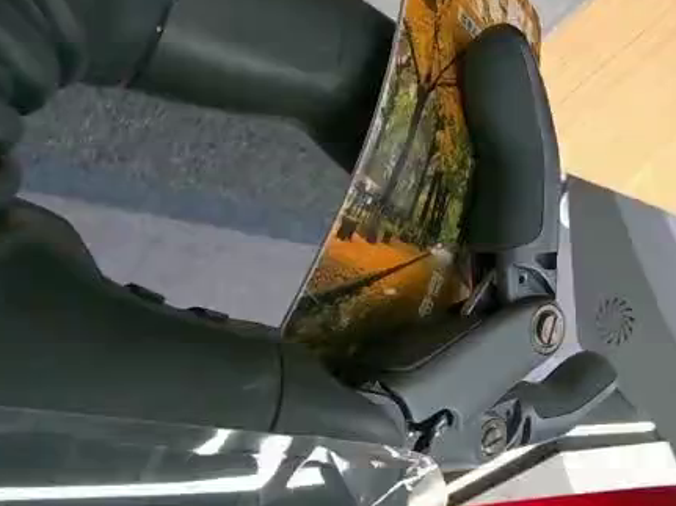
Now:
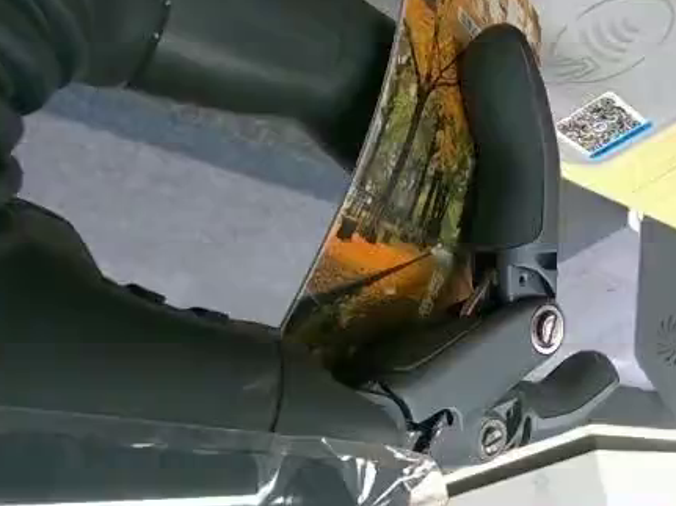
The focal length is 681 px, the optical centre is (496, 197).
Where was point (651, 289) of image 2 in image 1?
[588, 278]
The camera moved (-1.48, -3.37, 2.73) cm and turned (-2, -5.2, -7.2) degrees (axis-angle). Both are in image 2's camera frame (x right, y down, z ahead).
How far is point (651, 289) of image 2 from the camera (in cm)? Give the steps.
In image 1: (588, 278)
Lens distortion: small
With the camera's turn undone = (588, 278) rotated by (2, 5.2, 7.2) degrees = (642, 270)
Parallax in y = 270 - 289 = -19 px
Pixels from centre = 270 - 197 = 73 px
Depth = (focal length * move down - pixels from centre * move ahead) / parallax = (681 * (-3.37) - 73 * 2.73) / (-19) = (-2294.97 - 199.29) / (-19) = -2494.26 / (-19) = 131.3 cm
